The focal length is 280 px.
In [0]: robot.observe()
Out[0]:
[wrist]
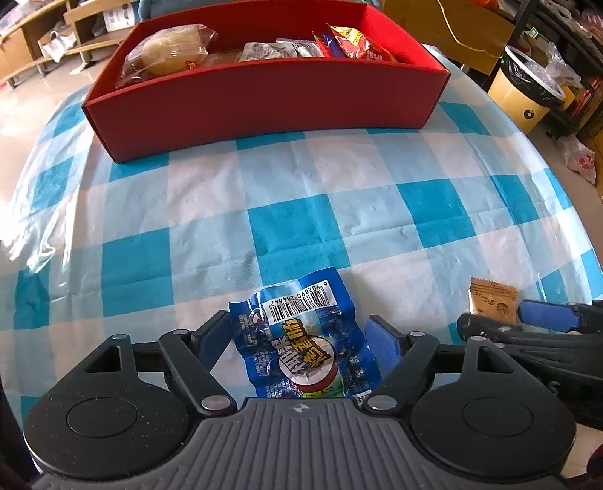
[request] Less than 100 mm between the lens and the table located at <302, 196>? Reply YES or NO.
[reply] NO
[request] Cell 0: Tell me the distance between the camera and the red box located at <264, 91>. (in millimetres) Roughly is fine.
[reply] about 169 mm
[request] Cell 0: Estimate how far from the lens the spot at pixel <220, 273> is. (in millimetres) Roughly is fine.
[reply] about 165 mm
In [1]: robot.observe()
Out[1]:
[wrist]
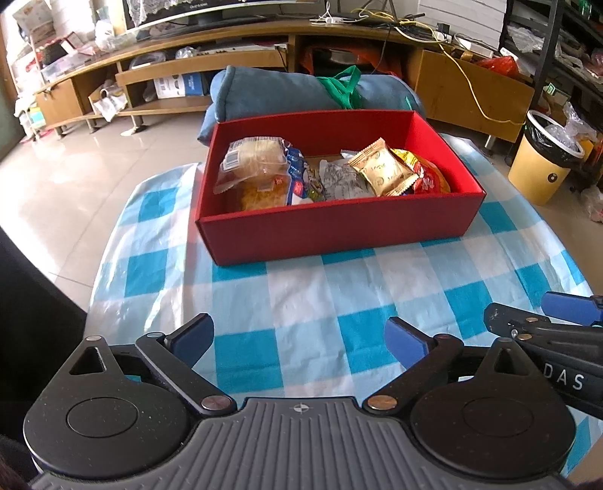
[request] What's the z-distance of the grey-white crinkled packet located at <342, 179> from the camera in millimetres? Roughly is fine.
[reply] about 300 mm
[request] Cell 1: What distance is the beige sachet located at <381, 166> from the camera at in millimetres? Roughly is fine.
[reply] about 288 mm
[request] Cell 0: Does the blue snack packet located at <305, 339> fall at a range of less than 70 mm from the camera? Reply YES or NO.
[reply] NO
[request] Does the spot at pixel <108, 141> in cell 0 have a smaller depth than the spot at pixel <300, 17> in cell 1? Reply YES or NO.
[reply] YES
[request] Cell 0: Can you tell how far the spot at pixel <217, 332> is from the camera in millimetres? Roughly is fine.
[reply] about 118 mm
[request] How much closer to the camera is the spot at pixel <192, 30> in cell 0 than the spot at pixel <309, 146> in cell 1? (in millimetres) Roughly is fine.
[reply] 190 mm
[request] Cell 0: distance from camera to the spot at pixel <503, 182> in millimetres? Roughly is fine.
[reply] about 218 mm
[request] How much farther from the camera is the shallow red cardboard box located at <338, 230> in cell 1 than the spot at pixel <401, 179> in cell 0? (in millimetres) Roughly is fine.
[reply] 52 mm
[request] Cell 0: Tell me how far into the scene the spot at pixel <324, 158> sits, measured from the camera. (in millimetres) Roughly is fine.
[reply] about 203 mm
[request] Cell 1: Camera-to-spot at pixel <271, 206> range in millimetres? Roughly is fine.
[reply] about 276 mm
